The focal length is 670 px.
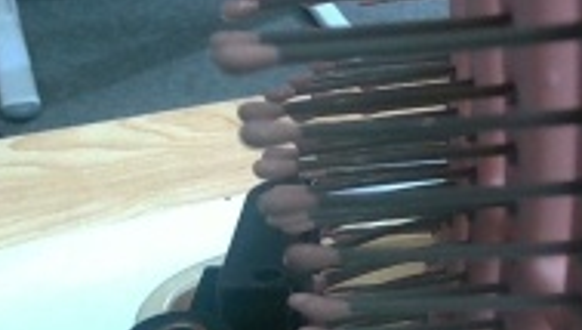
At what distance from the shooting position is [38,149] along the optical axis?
13.83 inches

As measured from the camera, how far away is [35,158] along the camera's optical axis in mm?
346

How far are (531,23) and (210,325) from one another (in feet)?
0.165

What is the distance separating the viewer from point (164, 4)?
1704 millimetres

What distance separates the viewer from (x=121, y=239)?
28.5 cm

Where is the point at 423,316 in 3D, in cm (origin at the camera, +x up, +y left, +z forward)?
(-1.6, -1.4, 6.9)

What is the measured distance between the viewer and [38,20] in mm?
1594

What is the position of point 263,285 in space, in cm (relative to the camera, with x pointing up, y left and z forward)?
(-1.5, 0.3, 8.4)

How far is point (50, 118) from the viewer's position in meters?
1.339

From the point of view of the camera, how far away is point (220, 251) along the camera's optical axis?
0.284 m

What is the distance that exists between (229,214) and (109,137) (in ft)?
0.329

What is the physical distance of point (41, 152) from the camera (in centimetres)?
34.9

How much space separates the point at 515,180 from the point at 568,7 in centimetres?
1.5

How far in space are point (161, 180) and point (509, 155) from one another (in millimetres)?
295

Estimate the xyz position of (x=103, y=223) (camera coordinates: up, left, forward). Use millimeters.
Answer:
(-27, 85, 308)

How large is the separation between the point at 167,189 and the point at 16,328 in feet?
0.351

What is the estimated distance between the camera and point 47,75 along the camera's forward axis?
1.438 meters
